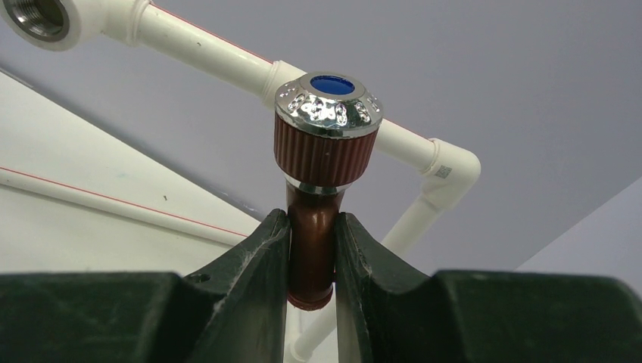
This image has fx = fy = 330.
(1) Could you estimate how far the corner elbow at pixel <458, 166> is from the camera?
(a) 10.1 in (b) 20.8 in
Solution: (a)
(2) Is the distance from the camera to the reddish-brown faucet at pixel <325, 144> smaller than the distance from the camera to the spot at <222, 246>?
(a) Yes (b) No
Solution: (a)
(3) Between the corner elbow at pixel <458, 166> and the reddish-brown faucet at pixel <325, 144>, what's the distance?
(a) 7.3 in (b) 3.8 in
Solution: (a)
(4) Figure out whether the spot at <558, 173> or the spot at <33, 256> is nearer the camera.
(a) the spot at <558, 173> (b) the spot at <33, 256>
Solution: (b)
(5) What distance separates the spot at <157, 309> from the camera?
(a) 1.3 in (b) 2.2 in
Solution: (a)
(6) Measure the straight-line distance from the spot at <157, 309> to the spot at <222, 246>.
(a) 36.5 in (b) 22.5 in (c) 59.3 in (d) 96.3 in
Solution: (b)
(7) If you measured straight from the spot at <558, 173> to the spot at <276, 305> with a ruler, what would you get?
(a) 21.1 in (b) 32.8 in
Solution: (a)
